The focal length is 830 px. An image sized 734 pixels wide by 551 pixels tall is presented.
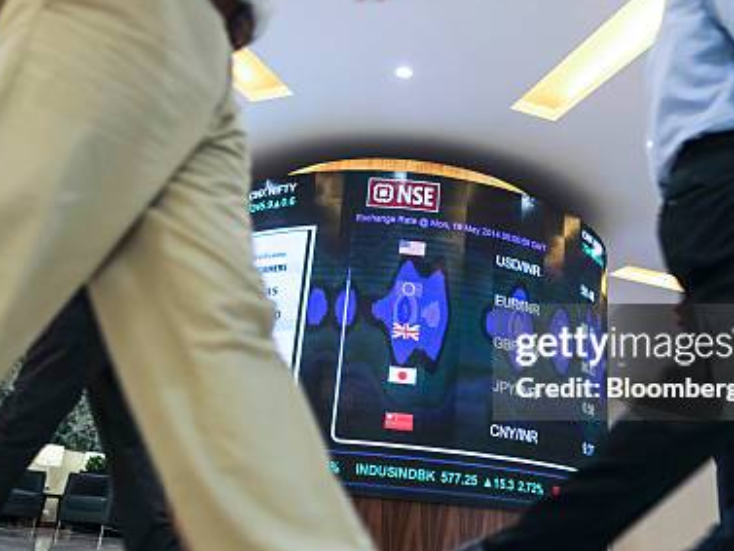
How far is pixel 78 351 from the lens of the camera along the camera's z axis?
1.82m

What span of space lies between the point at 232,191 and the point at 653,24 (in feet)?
15.2

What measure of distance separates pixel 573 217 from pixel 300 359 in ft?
8.84

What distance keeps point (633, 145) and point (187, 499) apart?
6.14 metres

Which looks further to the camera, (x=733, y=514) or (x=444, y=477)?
(x=444, y=477)

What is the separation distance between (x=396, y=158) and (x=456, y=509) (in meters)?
2.77

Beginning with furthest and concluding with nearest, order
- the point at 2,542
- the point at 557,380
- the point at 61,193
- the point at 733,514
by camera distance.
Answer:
the point at 2,542 > the point at 557,380 > the point at 733,514 > the point at 61,193

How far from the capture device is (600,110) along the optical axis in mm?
5884

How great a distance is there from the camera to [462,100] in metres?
5.95

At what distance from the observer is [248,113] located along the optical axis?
631 centimetres

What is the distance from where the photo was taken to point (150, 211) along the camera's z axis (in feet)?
3.00

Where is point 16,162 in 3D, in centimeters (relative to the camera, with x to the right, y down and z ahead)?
(-35, -11, 83)

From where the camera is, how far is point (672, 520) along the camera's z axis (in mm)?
10816

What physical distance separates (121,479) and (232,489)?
1.14m

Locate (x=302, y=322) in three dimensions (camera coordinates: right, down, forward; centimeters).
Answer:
(-46, 33, 604)

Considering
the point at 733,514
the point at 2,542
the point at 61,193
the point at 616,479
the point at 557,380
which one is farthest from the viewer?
the point at 2,542

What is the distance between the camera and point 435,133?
6.47 metres

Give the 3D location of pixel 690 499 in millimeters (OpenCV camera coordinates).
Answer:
(4246, 2932, 11017)

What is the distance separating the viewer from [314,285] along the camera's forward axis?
612 cm

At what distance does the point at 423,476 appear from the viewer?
5634mm

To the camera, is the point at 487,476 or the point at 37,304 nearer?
the point at 37,304

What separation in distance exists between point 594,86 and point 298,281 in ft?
8.28

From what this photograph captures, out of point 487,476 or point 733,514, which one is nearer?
point 733,514
